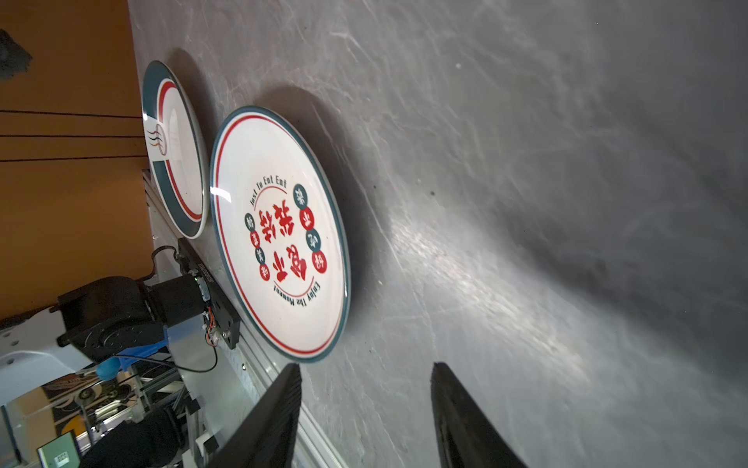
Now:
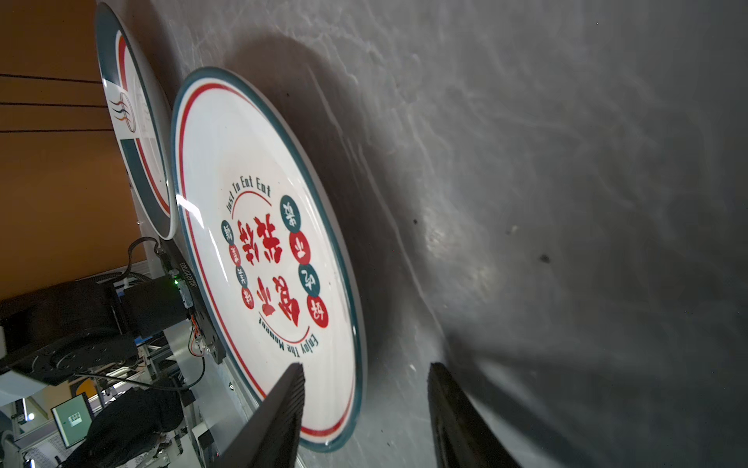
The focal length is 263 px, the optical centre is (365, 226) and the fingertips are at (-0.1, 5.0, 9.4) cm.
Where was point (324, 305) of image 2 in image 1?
[324, 256]
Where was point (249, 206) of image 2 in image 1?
[269, 198]
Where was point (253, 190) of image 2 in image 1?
[273, 185]
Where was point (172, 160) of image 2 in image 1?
[211, 168]
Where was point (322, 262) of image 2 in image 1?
[323, 224]
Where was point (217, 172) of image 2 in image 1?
[245, 176]
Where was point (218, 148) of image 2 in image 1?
[248, 158]
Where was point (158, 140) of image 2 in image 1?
[199, 156]
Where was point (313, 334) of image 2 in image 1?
[316, 281]
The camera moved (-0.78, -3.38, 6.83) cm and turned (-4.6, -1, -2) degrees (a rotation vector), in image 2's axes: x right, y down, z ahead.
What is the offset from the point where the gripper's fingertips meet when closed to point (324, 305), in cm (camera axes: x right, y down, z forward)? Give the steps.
In image 1: (324, 256)
Lens distortion: small
Corrected for the turn = (324, 256) rotated by (4.6, 1, 2) degrees = (328, 233)
Parallax in y = 233 - 305 = -72 px
Pixels from centre = 233 - 226 = 7 px
Depth = (focal length * move down - pixels from centre * move ahead) / parallax = (263 * (-3.38) - 7 * 6.83) / (-72) = (-888.94 - 47.81) / (-72) = -936.75 / (-72) = 13.0 cm
Right of the camera ~ -2.0 cm
Down from the camera ~ 3.7 cm
Offset = (right, down, depth) - fingertips = (-2.0, 3.7, 13.0) - (-0.1, 5.0, 9.4) = (-1.9, -1.3, 3.6) cm
If I closed now, would that point be between the fingertips? no
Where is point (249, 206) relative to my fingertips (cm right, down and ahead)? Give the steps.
In image 1: (269, 198)
Lens distortion: small
Corrected for the turn = (269, 198) rotated by (4.6, 1, 2) degrees = (274, 173)
Parallax in y = 173 - 206 = -33 px
Pixels from centre = 173 - 226 = -53 px
Depth = (focal length * move down - pixels from centre * move ahead) / parallax = (263 * (-3.38) - (-53) * 6.83) / (-33) = (-888.94 - (-361.99)) / (-33) = -526.95 / (-33) = 16.0 cm
Right of the camera = (x - centre x) * depth / focal length = (249 - 365) * 16.0 / 263 = -7.1 cm
Down from the camera = (y - centre y) * depth / focal length = (206 - 226) * 16.0 / 263 = -1.2 cm
Offset = (right, down, depth) - fingertips = (-7.1, -1.2, 16.0) - (-0.1, 5.0, 9.4) = (-7.0, -6.2, 6.6) cm
If I closed now, would that point be between the fingertips? no
